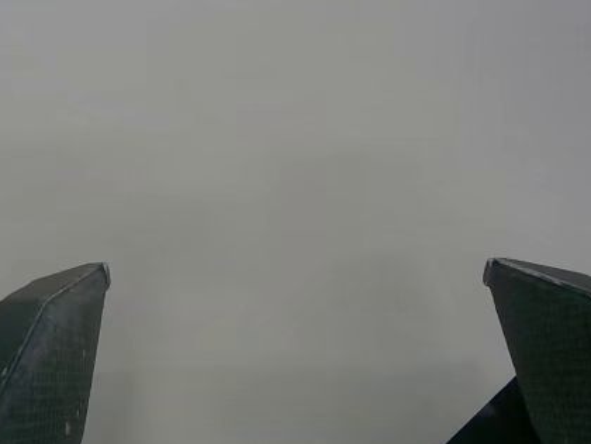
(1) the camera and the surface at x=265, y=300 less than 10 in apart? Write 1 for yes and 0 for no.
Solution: 1
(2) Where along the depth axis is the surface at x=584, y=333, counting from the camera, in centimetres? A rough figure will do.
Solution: 7
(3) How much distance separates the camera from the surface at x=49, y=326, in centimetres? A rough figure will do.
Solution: 7
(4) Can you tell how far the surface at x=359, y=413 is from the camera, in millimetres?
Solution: 116
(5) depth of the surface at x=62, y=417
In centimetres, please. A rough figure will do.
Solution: 7
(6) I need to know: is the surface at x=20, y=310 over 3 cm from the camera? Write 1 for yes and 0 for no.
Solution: 1
